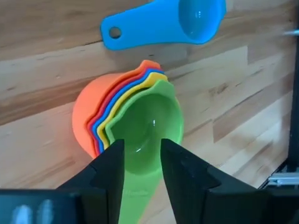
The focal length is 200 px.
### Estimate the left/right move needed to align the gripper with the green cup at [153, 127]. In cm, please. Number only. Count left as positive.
-1.2

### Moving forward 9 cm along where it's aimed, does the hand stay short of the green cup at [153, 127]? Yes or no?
no

